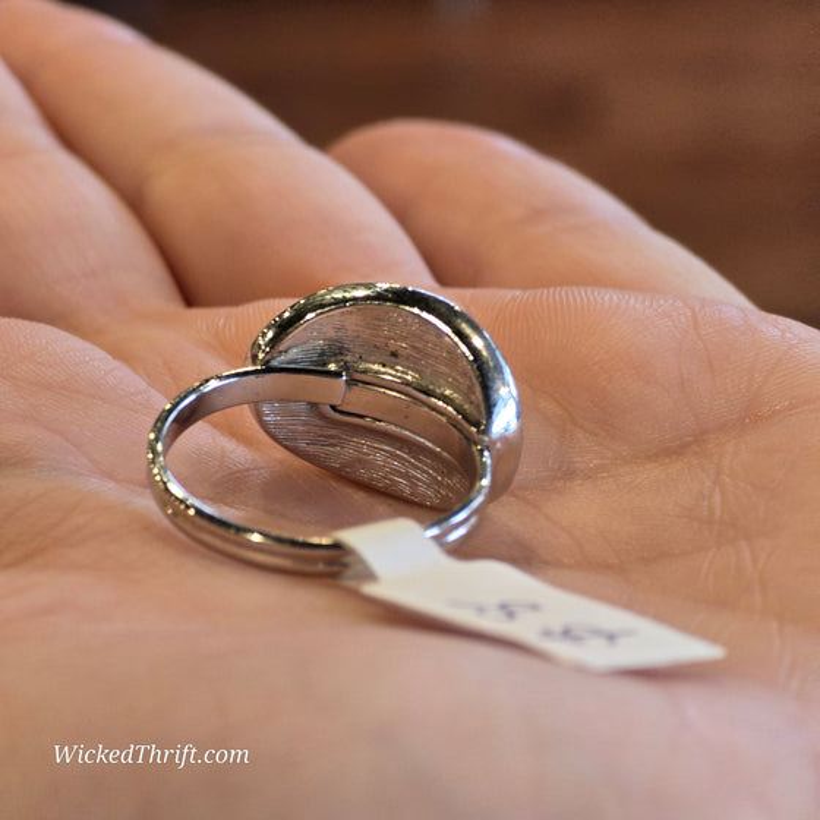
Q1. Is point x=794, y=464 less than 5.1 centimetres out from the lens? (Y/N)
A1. N.

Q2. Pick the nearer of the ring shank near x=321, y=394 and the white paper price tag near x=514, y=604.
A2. The white paper price tag.

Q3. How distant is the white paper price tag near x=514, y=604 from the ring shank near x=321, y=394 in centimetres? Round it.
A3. 3 centimetres.

